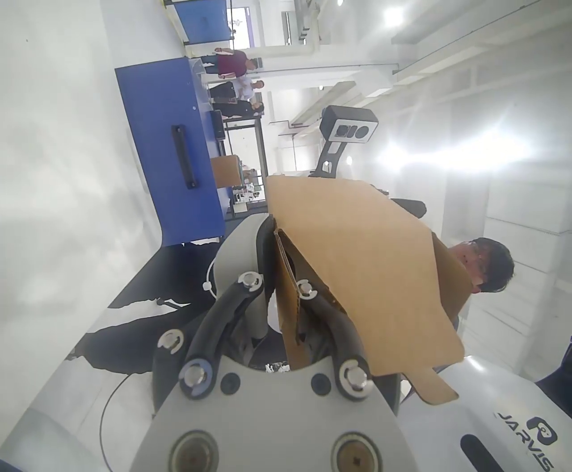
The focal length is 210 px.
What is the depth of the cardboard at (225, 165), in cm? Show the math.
Actual size ≈ 8.4 cm
Endpoints: (224, 155), (228, 186)
Apparent size = sqrt((228 - 224)^2 + (186 - 155)^2) = 31 px
Distance from the camera = focal length * actual size / apparent size = 210 * 8.4 / 31 = 56.9 cm
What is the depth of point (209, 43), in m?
4.115
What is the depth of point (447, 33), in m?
3.589
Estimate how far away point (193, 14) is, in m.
3.372
